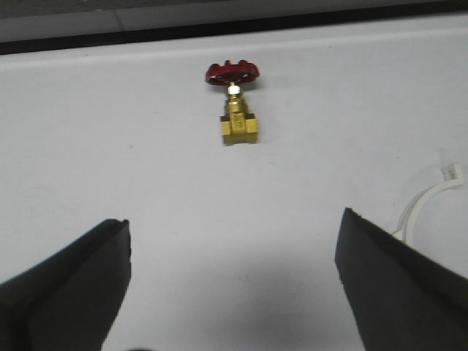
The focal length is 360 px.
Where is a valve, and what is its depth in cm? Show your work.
Position in the image: (239, 127)
Endpoints: (232, 63), (232, 143)
Span in pixels = 143 - 63 = 80 px
Physical span ≈ 7.4 cm
Distance from the camera = focal length × physical span / span in pixels = 360 × 7.4 / 80 = 33.3 cm
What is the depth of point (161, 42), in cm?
39.0
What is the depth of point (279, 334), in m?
0.299
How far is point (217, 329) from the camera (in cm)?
30.1
